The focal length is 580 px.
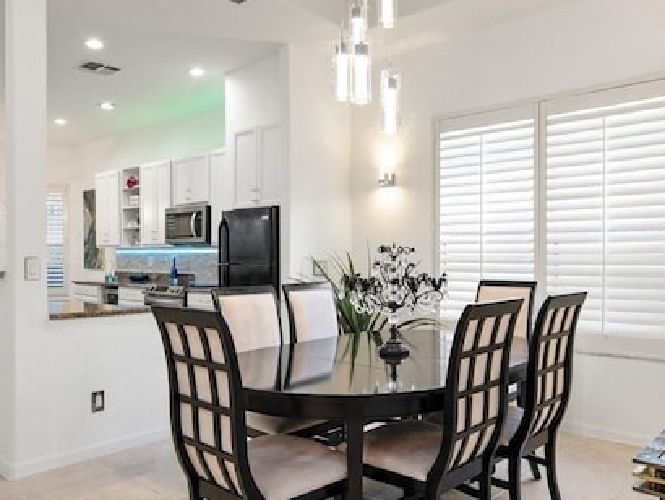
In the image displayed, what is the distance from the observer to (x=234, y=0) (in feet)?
13.2

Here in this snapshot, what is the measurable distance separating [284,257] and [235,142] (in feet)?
4.07

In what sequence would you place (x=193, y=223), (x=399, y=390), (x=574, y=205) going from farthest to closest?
(x=193, y=223) > (x=574, y=205) > (x=399, y=390)

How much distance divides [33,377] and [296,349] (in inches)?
61.3

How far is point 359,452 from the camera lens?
198cm

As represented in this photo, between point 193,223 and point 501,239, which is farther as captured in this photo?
point 193,223

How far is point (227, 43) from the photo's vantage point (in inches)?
188

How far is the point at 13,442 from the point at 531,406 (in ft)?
9.00

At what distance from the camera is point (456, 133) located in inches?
182

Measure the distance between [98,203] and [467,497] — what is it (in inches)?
267

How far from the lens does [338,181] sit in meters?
5.20

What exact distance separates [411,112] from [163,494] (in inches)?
135

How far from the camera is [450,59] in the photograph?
4670mm

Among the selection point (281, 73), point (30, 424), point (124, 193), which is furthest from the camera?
point (124, 193)

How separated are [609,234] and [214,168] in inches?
154

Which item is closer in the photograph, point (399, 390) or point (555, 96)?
point (399, 390)

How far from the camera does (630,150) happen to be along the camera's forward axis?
3755mm

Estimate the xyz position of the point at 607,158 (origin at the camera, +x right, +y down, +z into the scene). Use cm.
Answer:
(182, -60, 384)

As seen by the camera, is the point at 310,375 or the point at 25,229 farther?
the point at 25,229

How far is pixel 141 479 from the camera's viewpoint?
316 centimetres

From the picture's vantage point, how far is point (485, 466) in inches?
89.7

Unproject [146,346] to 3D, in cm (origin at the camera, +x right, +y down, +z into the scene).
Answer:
(-121, 64, 382)

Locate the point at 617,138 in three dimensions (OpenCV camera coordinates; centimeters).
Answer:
(186, -72, 381)
